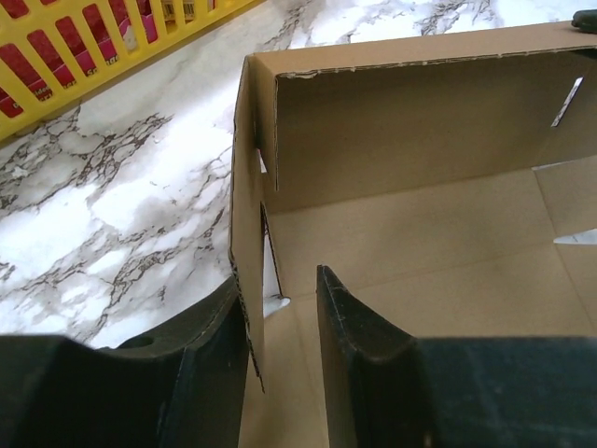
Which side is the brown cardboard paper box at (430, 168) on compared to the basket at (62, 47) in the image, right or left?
Right.
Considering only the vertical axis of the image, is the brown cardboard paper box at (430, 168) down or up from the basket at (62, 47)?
Down.
